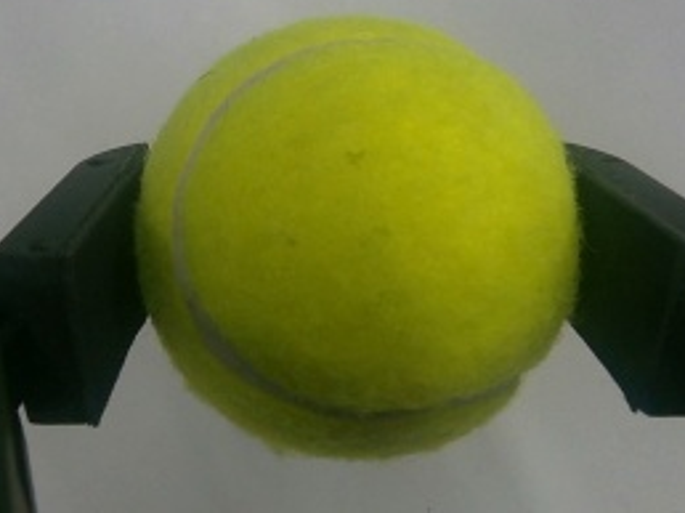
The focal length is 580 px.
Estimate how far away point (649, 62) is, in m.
0.177
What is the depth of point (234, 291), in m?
0.073
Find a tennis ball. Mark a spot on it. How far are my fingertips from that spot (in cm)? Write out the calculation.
Where the fingertips would meet: at (350, 227), depth ≈ 11.2 cm
Tennis ball: at (357, 227), depth ≈ 7.0 cm
Ahead = object depth - fingertip depth = 7.0 - 11.2 = -4.2 cm
Right of the fingertips ≈ -0.2 cm
Down from the fingertips ≈ -0.2 cm
Distance = √(ahead² + right² + down²) = √((-4.2)² + (-0.2)² + (-0.2)²) = 4.2 cm
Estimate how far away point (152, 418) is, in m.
0.176
